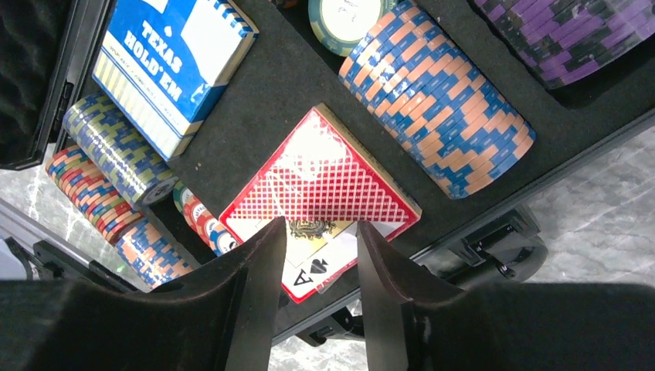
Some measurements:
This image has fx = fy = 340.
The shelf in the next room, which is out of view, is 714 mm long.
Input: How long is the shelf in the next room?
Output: 714 mm
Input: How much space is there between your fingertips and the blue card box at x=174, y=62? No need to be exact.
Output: 10 cm
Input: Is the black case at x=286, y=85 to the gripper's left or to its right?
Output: left
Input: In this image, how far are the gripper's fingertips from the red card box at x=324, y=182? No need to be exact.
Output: 2 cm
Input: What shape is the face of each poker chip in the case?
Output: Round
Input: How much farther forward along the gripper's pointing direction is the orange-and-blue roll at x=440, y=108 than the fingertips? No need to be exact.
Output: 1 cm
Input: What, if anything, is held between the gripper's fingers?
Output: Nothing is visibly held between the gripper's fingers.
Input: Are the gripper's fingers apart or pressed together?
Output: The gripper is open, with a gap between its fingers.
